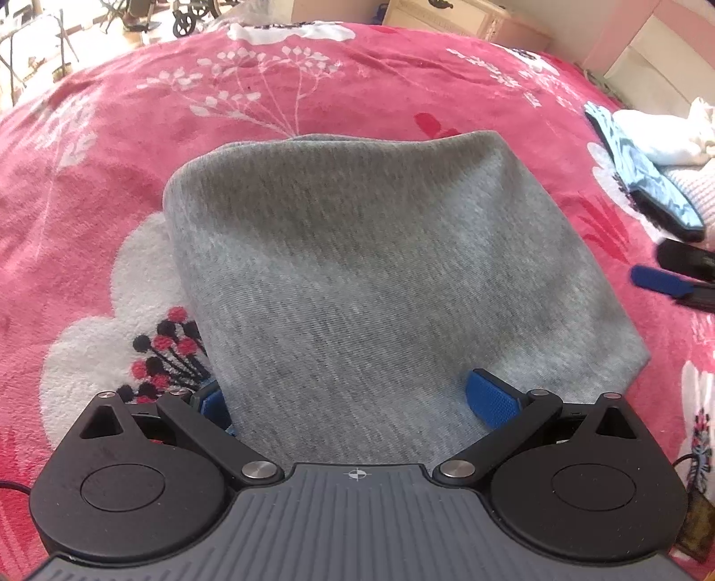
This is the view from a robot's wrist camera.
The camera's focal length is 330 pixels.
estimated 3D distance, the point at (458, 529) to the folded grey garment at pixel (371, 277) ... 4.6 inches.
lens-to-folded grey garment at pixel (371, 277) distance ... 5.9 inches.
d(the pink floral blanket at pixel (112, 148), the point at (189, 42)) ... 8.5 inches.
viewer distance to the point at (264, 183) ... 5.6 inches.
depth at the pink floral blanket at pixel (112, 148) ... 7.5 inches.
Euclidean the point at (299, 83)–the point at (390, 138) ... 4.4 inches.
